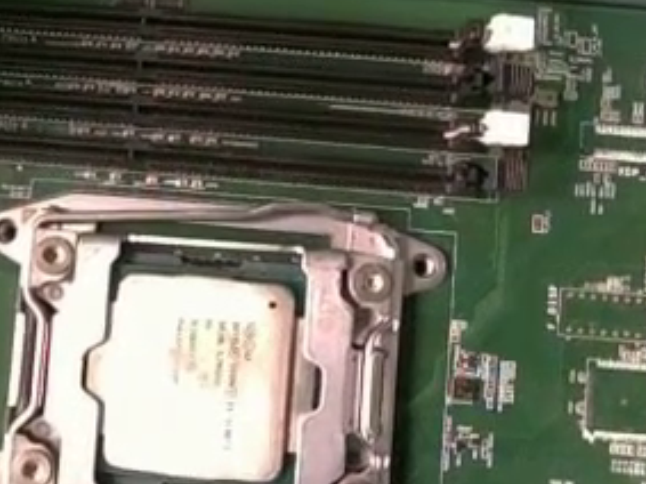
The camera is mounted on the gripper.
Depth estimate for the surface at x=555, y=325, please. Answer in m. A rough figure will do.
approx. 0.21 meters

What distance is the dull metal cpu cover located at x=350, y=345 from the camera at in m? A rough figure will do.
approx. 0.20 meters

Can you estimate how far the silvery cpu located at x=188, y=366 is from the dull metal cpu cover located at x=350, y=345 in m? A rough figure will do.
approx. 0.03 meters

